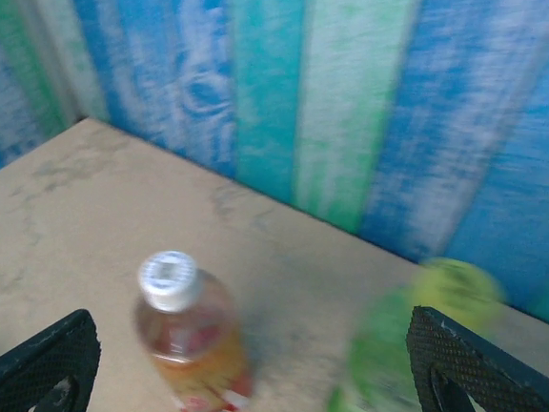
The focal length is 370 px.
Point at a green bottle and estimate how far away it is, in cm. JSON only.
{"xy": [399, 355], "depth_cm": 17.4}
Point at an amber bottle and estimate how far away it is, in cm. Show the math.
Location: (192, 346)
Edges: (150, 355), (234, 313)
Span in pixels = √((234 − 150)² + (355 − 313)²) = 94 px
True span ≈ 5.7 cm
Depth = focal length × true span / span in pixels = 370 × 5.7 / 94 = 22.4 cm
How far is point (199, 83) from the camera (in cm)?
48.7
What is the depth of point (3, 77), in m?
0.59
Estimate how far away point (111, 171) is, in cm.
56.4
